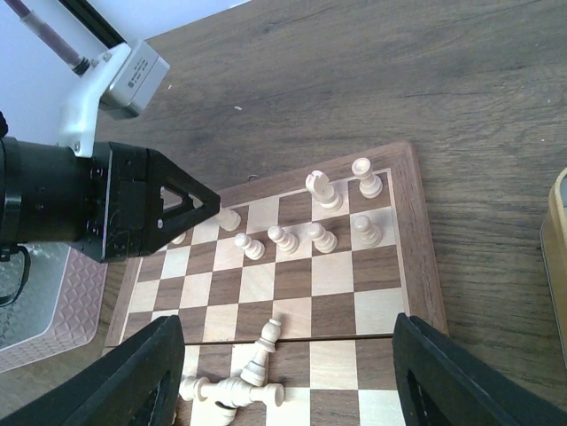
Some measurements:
What is the depth value of the spot at pixel [249, 413] in millimetres? Reply in plain English.
Answer:
From the viewpoint of this photo, the spot at pixel [249, 413] is 225 millimeters away.
camera to the spot at pixel [527, 41] longer than camera to the spot at pixel [87, 185]? (yes/no)
Answer:
yes
Where along the depth axis is the spot at pixel [95, 157], counting from the camera in millimetres? Reply in plain English.
Answer:
The spot at pixel [95, 157] lies at roughly 199 millimeters from the camera.
Can you tell how far the spot at pixel [42, 358] is from the camera in millimetres? Reply in plain English.
Answer:
Seen from the camera, the spot at pixel [42, 358] lies at a depth of 382 millimeters.
Determine whether the spot at pixel [498, 267] is positioned at a distance of less than 100 millimeters from the camera. (yes/no)
Answer:
no
How far is the spot at pixel [87, 185] away from the spot at pixel [498, 267] in millimetres? Reply in plain English.
Answer:
The distance separating the spot at pixel [87, 185] and the spot at pixel [498, 267] is roughly 257 millimeters.
